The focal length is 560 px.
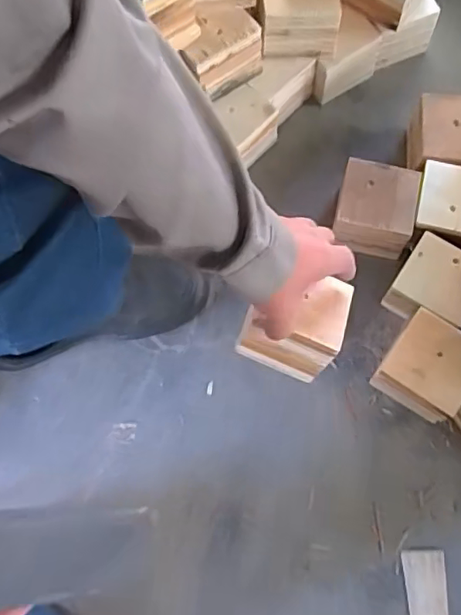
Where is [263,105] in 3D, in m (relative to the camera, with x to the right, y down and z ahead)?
(0.043, -0.257, 0.716)

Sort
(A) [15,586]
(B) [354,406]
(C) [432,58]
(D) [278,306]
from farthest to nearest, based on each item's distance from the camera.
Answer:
(C) [432,58], (B) [354,406], (D) [278,306], (A) [15,586]

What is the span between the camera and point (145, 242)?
0.45m

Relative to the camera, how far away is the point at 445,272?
652 mm

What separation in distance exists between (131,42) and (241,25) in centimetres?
41.2

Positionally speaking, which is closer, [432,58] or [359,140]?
[359,140]

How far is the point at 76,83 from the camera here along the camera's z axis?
0.29 m

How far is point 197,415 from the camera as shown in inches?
26.83

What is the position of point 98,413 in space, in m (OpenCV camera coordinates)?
(-0.156, 0.127, 0.690)

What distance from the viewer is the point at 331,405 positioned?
26.82 inches

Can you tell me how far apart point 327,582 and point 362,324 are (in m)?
0.30

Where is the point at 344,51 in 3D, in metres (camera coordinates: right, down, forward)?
(0.155, -0.345, 0.749)

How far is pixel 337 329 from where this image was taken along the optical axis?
0.58 meters

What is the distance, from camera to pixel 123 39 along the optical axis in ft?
0.97

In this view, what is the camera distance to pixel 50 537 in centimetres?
25.4

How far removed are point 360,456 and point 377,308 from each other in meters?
0.19

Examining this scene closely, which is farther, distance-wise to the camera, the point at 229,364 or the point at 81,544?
the point at 229,364

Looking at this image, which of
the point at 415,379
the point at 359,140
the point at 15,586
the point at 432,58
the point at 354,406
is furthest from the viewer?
the point at 432,58

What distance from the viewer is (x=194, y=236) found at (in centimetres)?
42.2

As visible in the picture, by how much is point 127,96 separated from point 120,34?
3.0 centimetres

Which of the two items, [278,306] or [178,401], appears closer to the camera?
[278,306]

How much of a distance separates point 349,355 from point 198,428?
20.5cm

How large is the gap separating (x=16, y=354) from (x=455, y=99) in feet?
2.02
